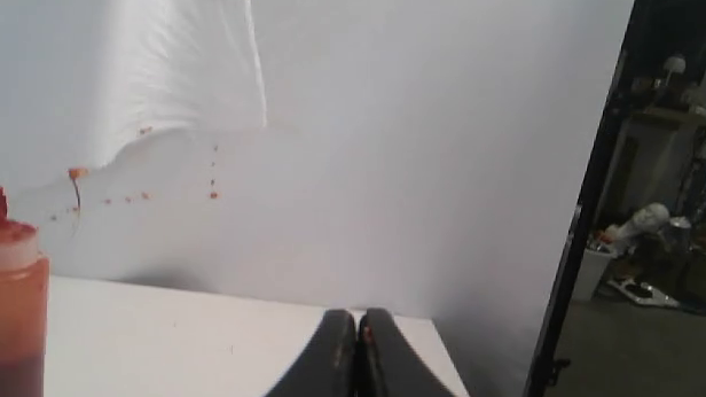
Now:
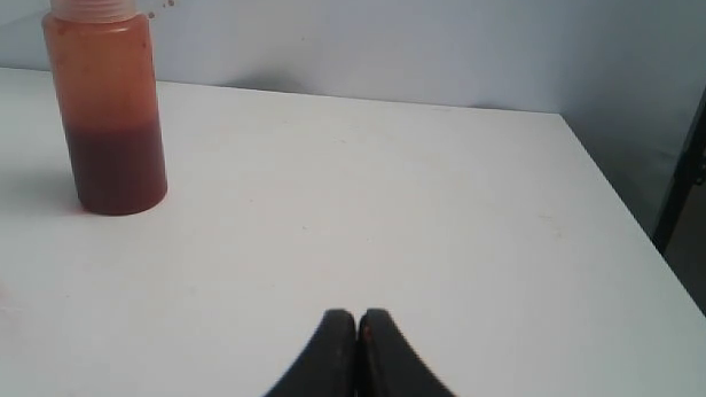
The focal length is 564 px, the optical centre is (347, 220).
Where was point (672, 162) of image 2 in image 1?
[527, 367]
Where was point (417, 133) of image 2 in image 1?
[303, 340]
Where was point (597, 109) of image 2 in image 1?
[462, 318]
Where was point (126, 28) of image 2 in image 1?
[26, 273]
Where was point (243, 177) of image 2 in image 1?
[126, 394]
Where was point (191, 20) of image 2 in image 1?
[96, 223]
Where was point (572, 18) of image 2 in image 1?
[437, 244]
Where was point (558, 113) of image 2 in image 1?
[430, 318]
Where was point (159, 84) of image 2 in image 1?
[54, 279]
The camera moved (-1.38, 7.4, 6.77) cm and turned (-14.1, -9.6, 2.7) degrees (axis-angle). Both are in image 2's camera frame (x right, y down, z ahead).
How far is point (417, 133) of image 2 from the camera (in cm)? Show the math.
Same point in image 1: (303, 340)
Lens distortion: small
Corrected for the turn = (303, 340) rotated by (14.1, 9.6, -2.7) degrees = (400, 199)
Parallax in y = 199 − 133 = 66 px
Pixels from centre = 199 − 220 = -21 px
Depth = (focal length × move down − pixels from centre × move ahead) ÷ parallax = (564 × 7.4 − (-21) × 6.77) ÷ 66 = (4173.6 − (-142.17)) ÷ 66 = 4315.77 ÷ 66 = 65.4 cm
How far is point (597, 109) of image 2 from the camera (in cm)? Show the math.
Same point in image 1: (462, 318)
Lens distortion: small
Corrected for the turn = (462, 318) rotated by (14.1, 9.6, -2.7) degrees = (565, 171)
Parallax in y = 171 − 109 = 62 px
Pixels from centre = 171 − 220 = -49 px
Depth = (focal length × move down − pixels from centre × move ahead) ÷ parallax = (564 × 7.4 − (-49) × 6.77) ÷ 62 = (4173.6 − (-331.73)) ÷ 62 = 4505.33 ÷ 62 = 72.7 cm
